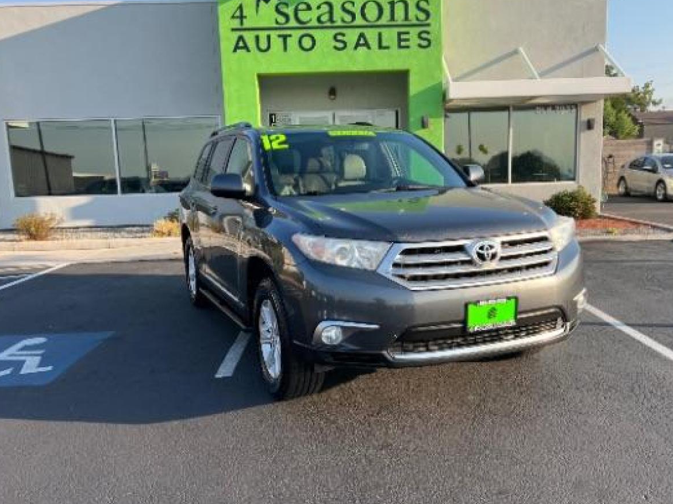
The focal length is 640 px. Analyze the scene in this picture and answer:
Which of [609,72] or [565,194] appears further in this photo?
[609,72]

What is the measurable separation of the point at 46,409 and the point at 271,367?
61.8 inches

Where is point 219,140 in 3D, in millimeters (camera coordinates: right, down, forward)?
(-1152, -1098, 6363)

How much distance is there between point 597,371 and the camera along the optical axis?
471cm

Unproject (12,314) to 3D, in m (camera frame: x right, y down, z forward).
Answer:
(-3.72, 0.72, 7.41)

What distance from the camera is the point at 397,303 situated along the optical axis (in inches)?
140

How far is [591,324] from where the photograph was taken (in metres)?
5.97

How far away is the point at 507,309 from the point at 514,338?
24cm

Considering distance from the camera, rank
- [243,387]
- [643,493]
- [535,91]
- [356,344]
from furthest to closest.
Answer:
[535,91]
[243,387]
[356,344]
[643,493]

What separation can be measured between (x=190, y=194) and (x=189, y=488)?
423 centimetres

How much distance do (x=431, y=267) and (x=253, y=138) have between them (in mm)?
2269

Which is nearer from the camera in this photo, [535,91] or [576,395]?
[576,395]

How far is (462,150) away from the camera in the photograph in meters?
15.2

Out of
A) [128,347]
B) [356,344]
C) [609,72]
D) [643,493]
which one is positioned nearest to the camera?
[643,493]

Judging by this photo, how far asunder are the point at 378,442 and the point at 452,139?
1229cm

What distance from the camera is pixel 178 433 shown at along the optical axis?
13.0 feet

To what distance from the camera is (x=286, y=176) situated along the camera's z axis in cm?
488

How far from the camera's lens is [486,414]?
4.03 m

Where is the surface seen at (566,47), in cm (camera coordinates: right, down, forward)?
(531, -471, 1466)

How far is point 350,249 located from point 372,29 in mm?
11036

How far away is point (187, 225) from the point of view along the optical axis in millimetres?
7253

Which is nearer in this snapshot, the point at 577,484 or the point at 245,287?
the point at 577,484

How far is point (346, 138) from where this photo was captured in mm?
5340
